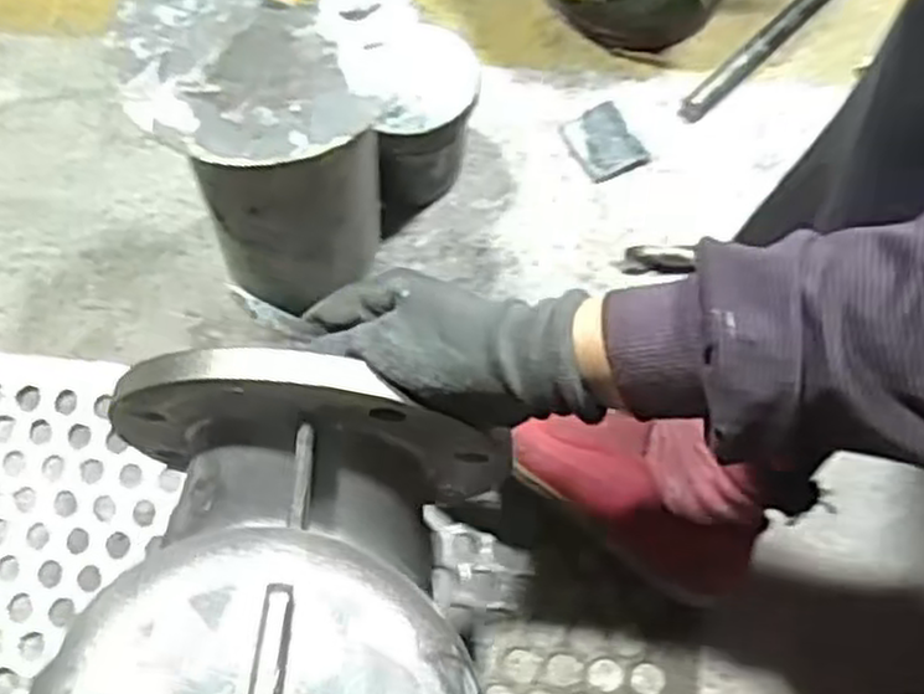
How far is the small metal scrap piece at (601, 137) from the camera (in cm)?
69.9
